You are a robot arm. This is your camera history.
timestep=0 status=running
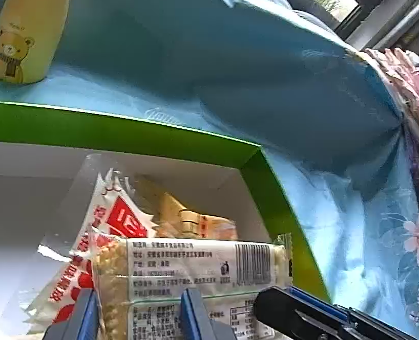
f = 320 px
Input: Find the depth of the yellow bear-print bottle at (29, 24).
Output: ~232 mm
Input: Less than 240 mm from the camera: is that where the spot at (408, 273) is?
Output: no
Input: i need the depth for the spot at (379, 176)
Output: ~621 mm
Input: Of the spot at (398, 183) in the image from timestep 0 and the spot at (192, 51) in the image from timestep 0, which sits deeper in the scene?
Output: the spot at (398, 183) in the image from timestep 0
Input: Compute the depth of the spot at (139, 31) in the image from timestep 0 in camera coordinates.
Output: ~368 mm
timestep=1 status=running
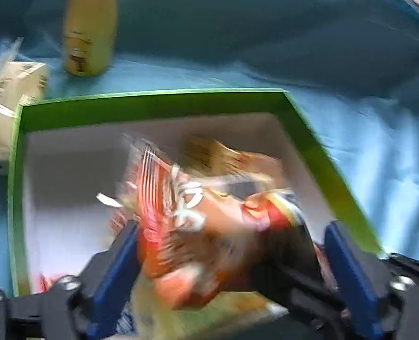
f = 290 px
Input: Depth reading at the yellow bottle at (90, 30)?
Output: ~292 mm
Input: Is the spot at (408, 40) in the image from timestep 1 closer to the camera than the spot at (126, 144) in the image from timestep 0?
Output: no
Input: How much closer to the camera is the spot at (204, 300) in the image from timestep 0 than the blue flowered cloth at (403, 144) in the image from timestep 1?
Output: 300 mm
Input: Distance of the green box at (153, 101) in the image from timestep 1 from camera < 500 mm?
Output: yes
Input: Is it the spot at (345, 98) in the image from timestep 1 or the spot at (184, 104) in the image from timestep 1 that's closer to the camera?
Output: the spot at (184, 104) in the image from timestep 1
